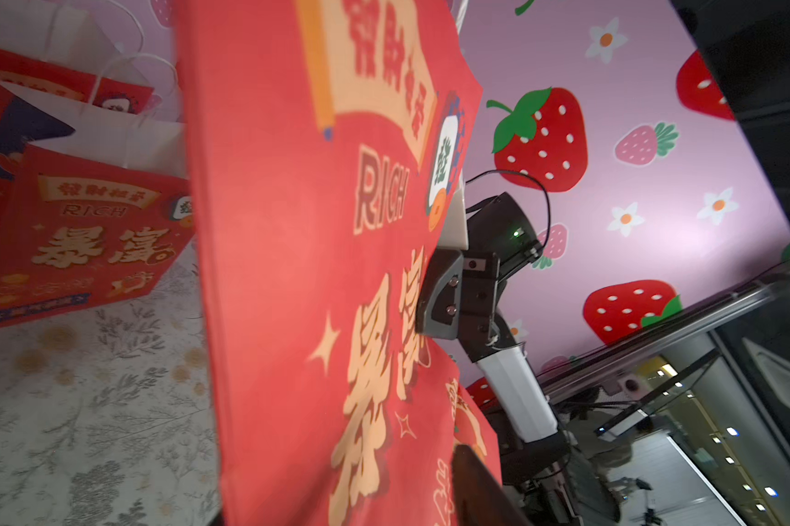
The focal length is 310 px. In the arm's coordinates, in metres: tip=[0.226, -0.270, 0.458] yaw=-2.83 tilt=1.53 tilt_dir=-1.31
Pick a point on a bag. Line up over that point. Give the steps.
Bag: at (73, 212)
Going straight down, the gripper lands: below the picture
Gap right in the picture: about -0.211 m
Gap up in the picture: about 0.255 m
Picture right, in the arm's axes = (cos(yaw), sin(yaw)) = (cos(-2.83), sin(-2.83)) = (-0.952, -0.307)
Picture up, in the arm's axes = (-sin(yaw), cos(yaw)) = (0.307, -0.952)
Move = gap right * picture right + gap up * picture up = -0.211 * (-0.952, -0.307) + 0.255 * (0.307, -0.952) = (0.279, -0.178) m
New position = tip + move = (0.226, -0.270) + (0.279, -0.178) = (0.505, -0.448) m
Length of the move = sqrt(0.279^2 + (-0.178)^2) = 0.331 m
Already lined up (within 0.02 m)? 0.331 >= 0.02, so no
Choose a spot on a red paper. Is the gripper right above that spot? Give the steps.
Red paper: at (332, 90)
Going straight down, the gripper lands: below the picture
Gap right in the picture: about -0.071 m
Gap up in the picture: about 0.005 m
Picture right, in the arm's axes = (cos(yaw), sin(yaw)) = (cos(-2.83), sin(-2.83)) = (-0.952, -0.307)
Picture up, in the arm's axes = (-sin(yaw), cos(yaw)) = (0.307, -0.952)
Move = gap right * picture right + gap up * picture up = -0.071 * (-0.952, -0.307) + 0.005 * (0.307, -0.952) = (0.069, 0.017) m
New position = tip + move = (0.226, -0.270) + (0.069, 0.017) = (0.295, -0.253) m
Length of the move = sqrt(0.069^2 + 0.017^2) = 0.071 m
Lined up (within 0.02 m)? 0.071 >= 0.02, so no
